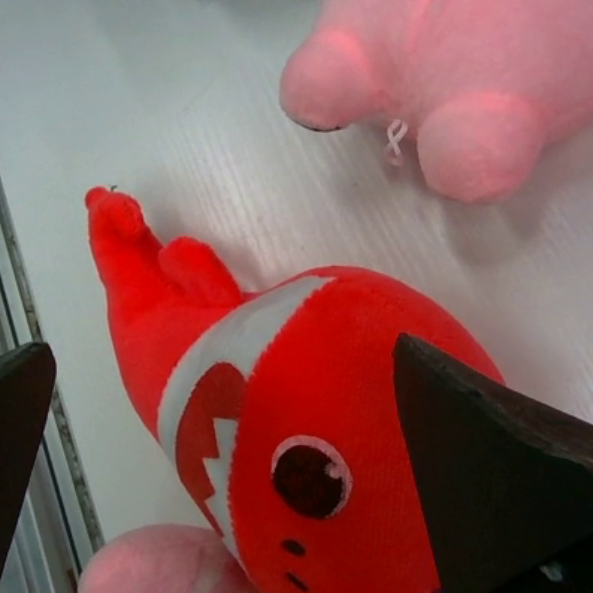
To be level with the pink animal seen at (486, 32), the gripper must still advance 0.090 m.
The red shark seen at (263, 392) has a depth from the camera of 0.170 m.
The lateral correction needed for the pink animal seen at (486, 32) is to the right.
To reach the red shark seen at (263, 392), the hand has to go right.
